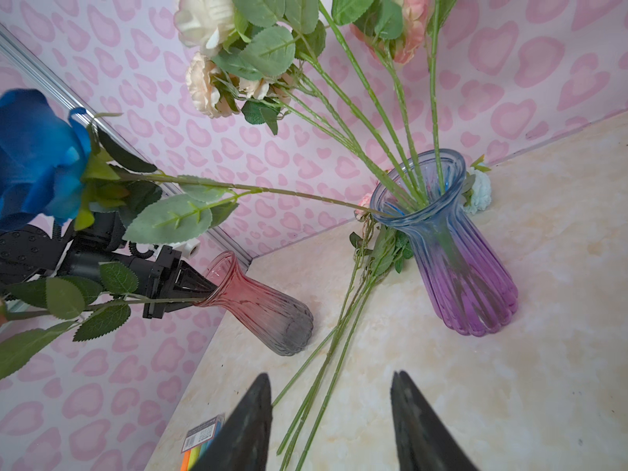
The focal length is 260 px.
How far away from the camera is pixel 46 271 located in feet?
1.136

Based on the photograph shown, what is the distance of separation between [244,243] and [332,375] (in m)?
0.652

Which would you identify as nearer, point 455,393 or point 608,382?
point 608,382

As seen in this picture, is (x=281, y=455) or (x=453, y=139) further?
(x=453, y=139)

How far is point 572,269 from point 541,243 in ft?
0.178

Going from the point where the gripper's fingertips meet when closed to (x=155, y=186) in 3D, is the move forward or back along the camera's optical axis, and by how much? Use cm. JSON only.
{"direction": "forward", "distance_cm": 11.2}

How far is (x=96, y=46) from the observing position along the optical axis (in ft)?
2.147

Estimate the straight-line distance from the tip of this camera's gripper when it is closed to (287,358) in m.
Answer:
0.489

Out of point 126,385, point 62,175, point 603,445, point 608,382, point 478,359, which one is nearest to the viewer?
point 62,175

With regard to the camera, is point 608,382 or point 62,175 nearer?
point 62,175

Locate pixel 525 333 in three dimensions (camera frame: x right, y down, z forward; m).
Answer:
(0.259, 0.112, 0.306)

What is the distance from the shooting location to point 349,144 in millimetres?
303

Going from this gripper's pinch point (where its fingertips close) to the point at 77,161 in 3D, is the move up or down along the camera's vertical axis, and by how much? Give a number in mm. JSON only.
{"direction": "up", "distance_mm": 89}

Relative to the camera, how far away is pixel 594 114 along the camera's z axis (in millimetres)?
442

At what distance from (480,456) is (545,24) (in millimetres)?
576

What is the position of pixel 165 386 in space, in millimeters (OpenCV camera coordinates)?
(-411, 391, 757)

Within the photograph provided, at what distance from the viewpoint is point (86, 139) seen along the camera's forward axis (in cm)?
16.0

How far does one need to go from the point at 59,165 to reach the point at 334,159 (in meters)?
0.565

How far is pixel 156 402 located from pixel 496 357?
82.0 cm

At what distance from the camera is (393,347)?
40.7cm

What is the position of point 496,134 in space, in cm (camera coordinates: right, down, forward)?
(37.1, -19.1, 51.3)

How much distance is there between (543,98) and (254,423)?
2.093 ft

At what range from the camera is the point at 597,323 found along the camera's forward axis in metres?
0.268

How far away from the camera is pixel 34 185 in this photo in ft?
0.477

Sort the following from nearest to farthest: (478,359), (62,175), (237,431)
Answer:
(237,431) < (62,175) < (478,359)

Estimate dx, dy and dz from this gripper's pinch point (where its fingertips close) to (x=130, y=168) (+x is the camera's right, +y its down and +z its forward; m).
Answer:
(-0.137, -0.096, 0.104)

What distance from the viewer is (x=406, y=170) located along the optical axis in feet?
0.879
